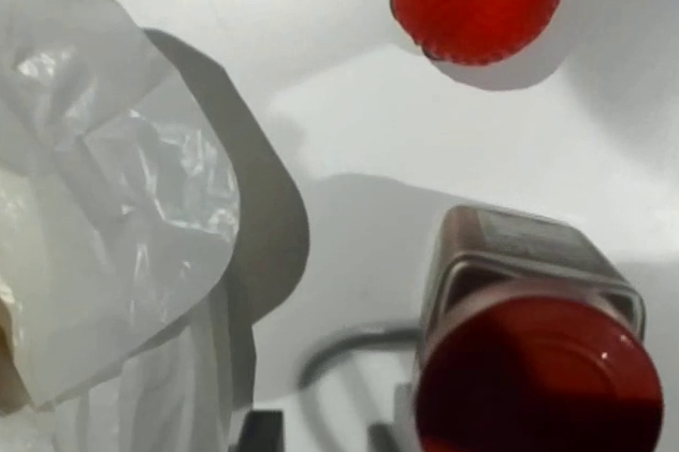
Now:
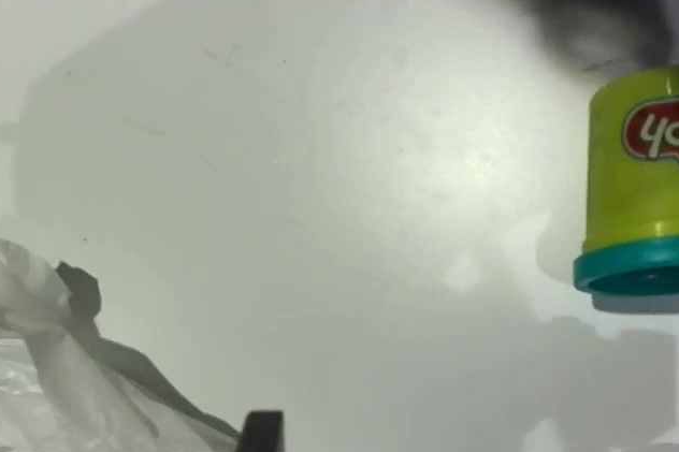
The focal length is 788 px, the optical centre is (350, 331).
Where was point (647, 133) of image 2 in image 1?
out of view
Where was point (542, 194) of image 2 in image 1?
out of view
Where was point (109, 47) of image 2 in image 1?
out of view
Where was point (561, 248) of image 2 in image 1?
out of view
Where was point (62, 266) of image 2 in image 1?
out of view
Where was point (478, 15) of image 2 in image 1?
out of view
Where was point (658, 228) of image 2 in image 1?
out of view
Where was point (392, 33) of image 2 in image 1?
out of view
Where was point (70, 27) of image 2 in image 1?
out of view
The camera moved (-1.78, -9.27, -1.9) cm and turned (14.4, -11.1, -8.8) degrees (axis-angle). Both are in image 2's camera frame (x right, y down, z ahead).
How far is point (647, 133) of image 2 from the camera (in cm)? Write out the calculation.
Same point in image 1: out of view, so can't triangulate
Depth by eye ≈ 20.6 cm
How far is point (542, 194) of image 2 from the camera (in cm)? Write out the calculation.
Same point in image 1: out of view, so can't triangulate
Depth by eye ≈ 25.4 cm
